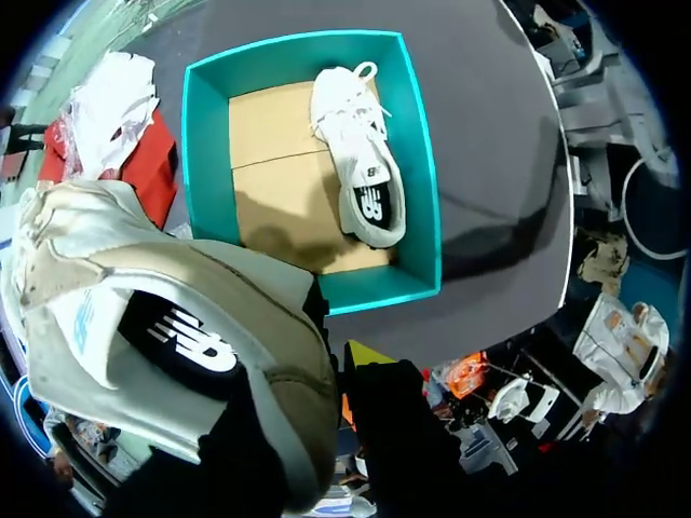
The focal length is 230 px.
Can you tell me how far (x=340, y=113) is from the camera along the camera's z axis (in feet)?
0.849

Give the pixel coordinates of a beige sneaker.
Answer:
(162, 324)

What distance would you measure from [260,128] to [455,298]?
0.502m

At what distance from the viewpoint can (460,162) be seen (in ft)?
1.214

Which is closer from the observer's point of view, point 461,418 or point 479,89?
point 479,89

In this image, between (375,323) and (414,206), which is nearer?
(414,206)

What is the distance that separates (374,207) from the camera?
329 mm

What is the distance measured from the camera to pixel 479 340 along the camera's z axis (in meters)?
0.472

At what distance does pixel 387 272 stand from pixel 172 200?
16.84 inches

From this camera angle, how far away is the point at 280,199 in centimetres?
36.5

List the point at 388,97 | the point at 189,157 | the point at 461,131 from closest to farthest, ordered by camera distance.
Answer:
the point at 189,157 → the point at 388,97 → the point at 461,131

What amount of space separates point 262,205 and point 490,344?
0.641 metres

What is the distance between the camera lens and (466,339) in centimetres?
46.7

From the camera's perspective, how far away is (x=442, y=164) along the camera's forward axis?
37.0cm

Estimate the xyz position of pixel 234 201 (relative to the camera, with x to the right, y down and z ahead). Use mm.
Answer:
(-172, -95, 358)

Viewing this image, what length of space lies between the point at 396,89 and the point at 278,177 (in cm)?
23.6

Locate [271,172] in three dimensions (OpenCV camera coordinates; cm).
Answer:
(-10.6, -14.1, 35.4)

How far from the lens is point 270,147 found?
13.46 inches
